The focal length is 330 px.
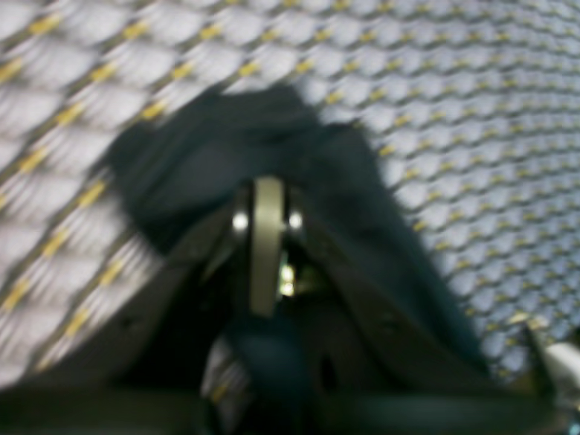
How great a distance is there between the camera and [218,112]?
17.1cm

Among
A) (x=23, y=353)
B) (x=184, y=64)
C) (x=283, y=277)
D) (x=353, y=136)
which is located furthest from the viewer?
(x=353, y=136)

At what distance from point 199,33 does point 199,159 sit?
72 millimetres

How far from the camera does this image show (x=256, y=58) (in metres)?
0.19

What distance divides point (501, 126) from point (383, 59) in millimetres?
138

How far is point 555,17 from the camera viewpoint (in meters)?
0.36

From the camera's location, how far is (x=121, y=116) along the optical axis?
6.07 inches

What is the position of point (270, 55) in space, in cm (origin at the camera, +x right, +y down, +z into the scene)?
(-1.2, -9.6, 19.5)

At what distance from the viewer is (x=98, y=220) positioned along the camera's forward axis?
0.15 m

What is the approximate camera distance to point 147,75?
16.1 cm

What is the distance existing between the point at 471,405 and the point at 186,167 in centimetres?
14.5

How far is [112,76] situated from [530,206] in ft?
1.17

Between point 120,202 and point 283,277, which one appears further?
point 120,202

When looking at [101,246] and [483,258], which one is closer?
[101,246]

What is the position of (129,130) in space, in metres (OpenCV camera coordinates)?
(-0.079, -0.043, 0.156)

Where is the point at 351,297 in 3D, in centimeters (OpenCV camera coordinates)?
(1.3, 1.7, 7.2)

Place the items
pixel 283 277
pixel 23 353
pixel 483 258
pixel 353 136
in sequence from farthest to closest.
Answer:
pixel 483 258 → pixel 353 136 → pixel 23 353 → pixel 283 277

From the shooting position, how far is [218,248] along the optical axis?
8.7cm

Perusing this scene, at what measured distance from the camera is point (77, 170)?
0.14 m

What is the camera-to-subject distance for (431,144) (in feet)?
0.86

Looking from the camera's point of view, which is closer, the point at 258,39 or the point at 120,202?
the point at 120,202

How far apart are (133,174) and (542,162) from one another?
36.6 cm

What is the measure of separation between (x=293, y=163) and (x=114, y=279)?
4.41 inches
